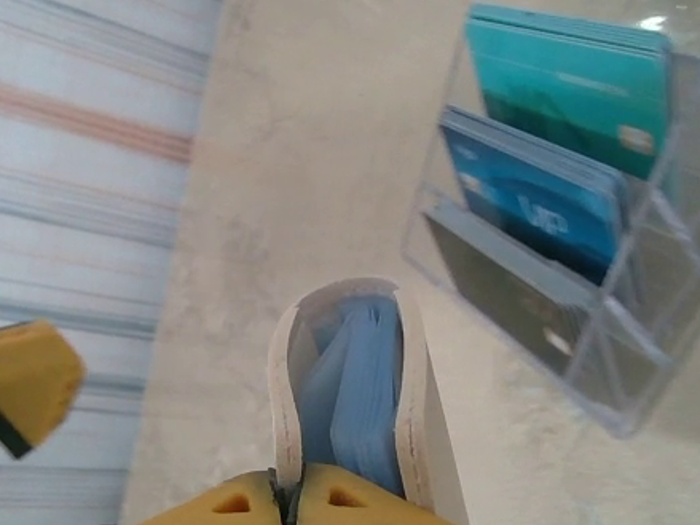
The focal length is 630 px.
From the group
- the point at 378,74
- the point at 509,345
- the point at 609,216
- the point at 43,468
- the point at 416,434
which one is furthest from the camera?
the point at 43,468

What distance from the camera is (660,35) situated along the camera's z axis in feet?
0.562

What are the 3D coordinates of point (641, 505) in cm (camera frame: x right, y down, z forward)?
(10.0, 8.4, 22.4)

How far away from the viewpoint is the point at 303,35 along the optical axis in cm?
51.7

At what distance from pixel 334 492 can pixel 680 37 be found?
235mm

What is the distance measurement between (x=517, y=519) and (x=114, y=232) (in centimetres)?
59.4

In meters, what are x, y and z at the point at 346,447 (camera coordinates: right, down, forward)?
(-0.001, 0.027, 0.092)

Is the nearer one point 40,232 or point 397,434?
point 397,434

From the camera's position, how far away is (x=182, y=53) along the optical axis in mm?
746

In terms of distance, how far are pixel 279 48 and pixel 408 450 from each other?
518 millimetres

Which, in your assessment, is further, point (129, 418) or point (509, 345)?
point (129, 418)

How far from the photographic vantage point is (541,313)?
0.222 metres

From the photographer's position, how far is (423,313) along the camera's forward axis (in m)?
0.333

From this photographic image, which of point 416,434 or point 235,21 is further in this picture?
point 235,21

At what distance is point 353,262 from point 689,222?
0.215 m

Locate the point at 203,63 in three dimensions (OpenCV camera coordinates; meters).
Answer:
(-0.181, -0.245, 0.762)

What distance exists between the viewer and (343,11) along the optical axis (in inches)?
18.38

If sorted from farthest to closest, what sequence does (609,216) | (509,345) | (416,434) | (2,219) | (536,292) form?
(2,219) → (509,345) → (536,292) → (609,216) → (416,434)

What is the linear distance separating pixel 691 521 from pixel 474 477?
9.3 centimetres

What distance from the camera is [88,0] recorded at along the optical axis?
684 mm

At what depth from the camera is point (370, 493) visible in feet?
0.267

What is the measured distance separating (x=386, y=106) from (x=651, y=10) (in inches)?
6.65

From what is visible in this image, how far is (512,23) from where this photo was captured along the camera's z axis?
0.706 feet
